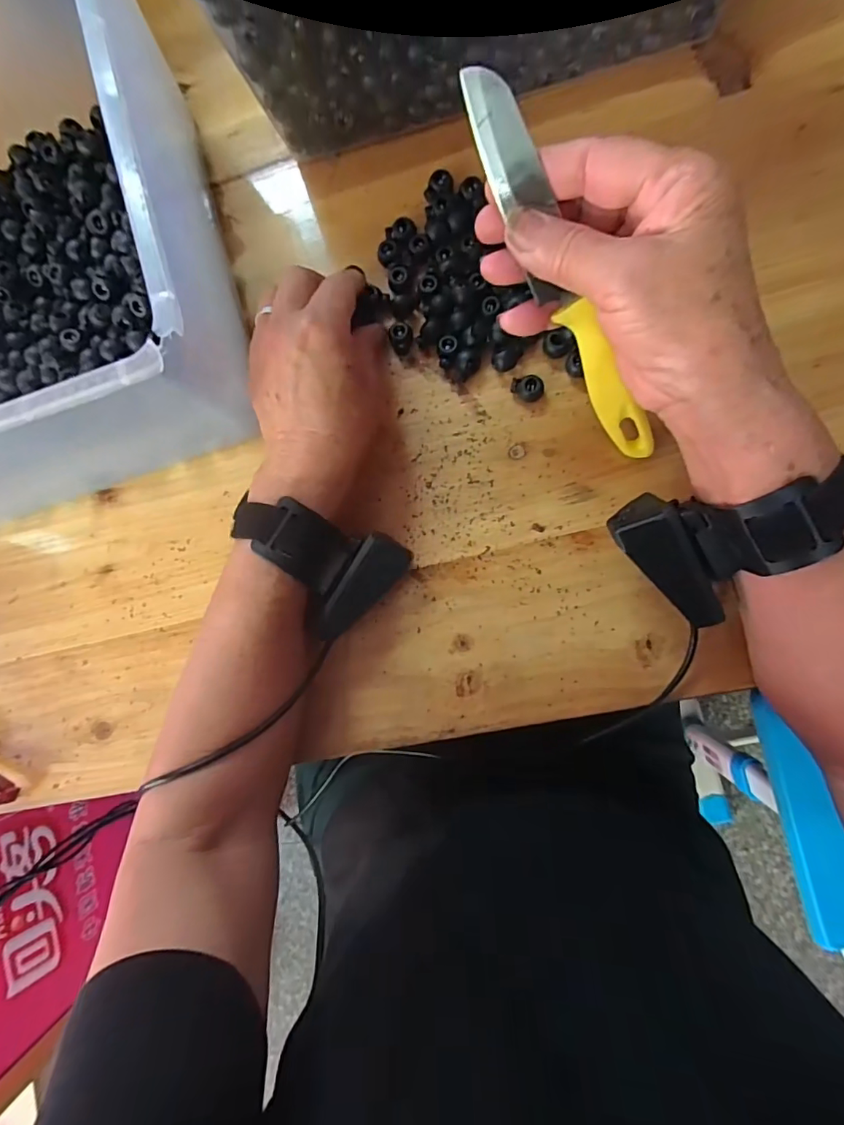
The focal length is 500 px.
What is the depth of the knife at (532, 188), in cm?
23.7
